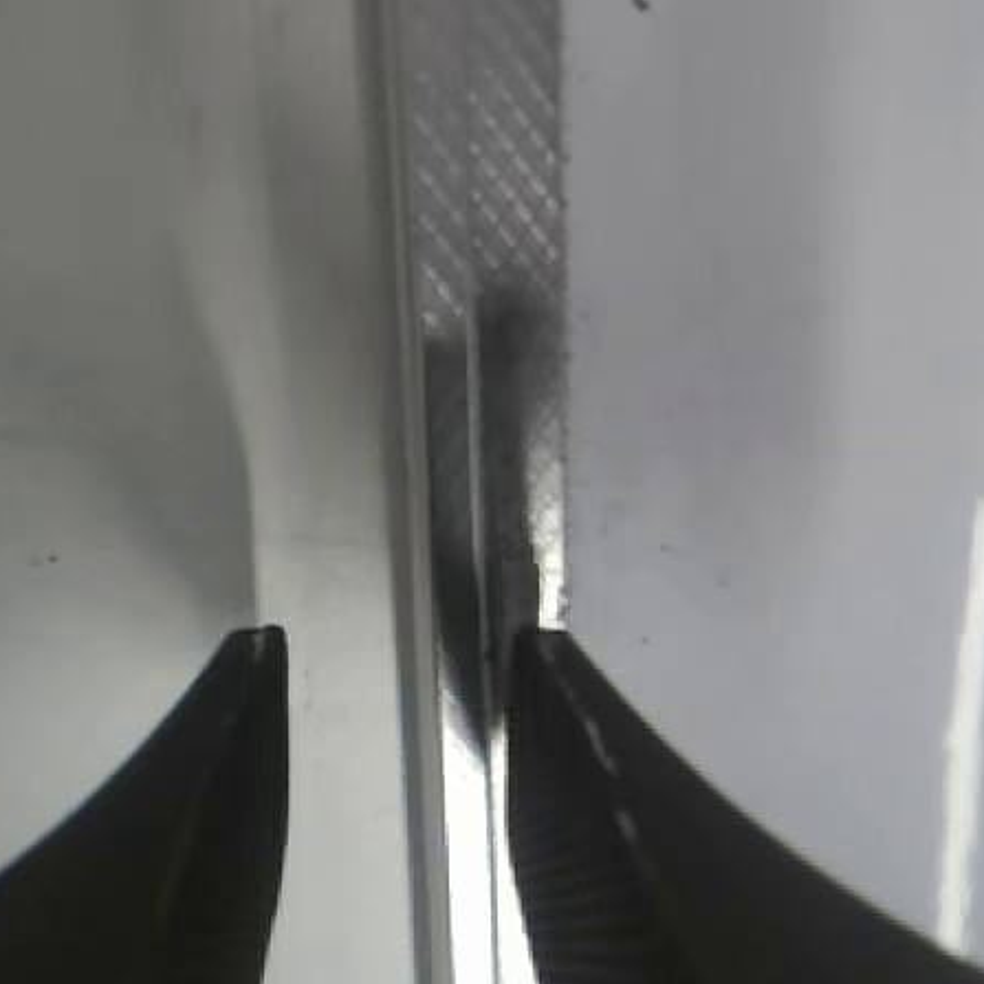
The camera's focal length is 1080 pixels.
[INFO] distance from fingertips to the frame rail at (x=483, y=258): 5.4 cm
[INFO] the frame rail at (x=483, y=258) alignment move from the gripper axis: 0.9 cm right; 5.2 cm up
